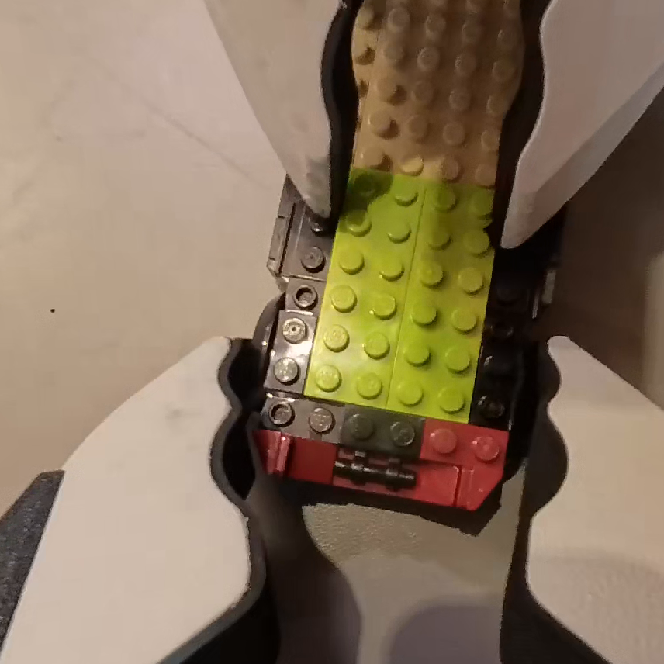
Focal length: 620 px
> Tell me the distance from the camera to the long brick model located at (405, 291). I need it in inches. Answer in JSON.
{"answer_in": 4.9}
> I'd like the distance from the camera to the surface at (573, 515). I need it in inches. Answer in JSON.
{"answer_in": 3.1}
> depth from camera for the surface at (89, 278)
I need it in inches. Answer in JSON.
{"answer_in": 6.2}
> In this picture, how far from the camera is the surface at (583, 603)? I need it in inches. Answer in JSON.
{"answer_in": 2.6}
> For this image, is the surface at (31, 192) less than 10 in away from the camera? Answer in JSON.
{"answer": true}
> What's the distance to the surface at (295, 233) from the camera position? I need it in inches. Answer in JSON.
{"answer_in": 5.3}
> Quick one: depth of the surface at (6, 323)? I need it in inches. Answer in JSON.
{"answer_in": 6.1}
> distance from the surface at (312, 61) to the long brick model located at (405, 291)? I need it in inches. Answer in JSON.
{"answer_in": 1.7}
